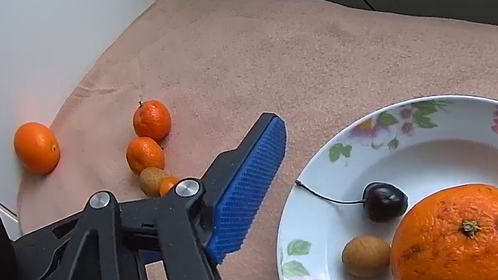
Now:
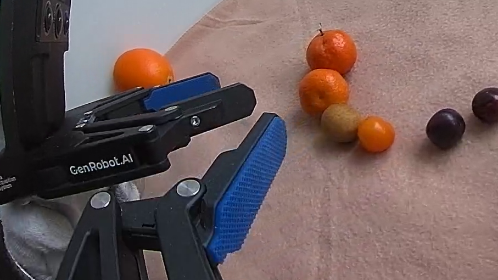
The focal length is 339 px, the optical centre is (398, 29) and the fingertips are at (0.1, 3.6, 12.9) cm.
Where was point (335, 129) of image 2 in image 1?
[146, 189]
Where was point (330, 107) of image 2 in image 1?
[144, 170]
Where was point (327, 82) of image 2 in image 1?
[142, 149]
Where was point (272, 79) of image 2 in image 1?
[118, 144]
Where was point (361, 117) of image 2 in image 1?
[163, 178]
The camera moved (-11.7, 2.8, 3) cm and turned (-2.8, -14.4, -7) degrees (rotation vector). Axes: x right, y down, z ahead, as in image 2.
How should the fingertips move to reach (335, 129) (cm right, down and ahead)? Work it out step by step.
Same point in image 1: (146, 189)
Lens distortion: too large to triangulate
Estimated depth ≈ 21.2 cm
Right of the camera ≈ -4.1 cm
Down from the camera ≈ 6.5 cm
Offset = (right, down, depth) - fingertips = (-4.1, 6.5, 21.2) - (0.1, 3.6, 12.9) = (-4.2, 2.9, 8.3) cm
Between the fingers? no
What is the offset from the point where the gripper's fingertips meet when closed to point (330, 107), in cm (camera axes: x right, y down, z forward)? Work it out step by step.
Same point in image 1: (144, 170)
Lens distortion: too large to triangulate
Estimated depth ≈ 22.2 cm
Right of the camera ≈ -4.6 cm
Down from the camera ≈ 5.3 cm
Offset = (right, down, depth) - fingertips = (-4.6, 5.3, 22.2) - (0.1, 3.6, 12.9) = (-4.7, 1.7, 9.3) cm
Between the fingers? no
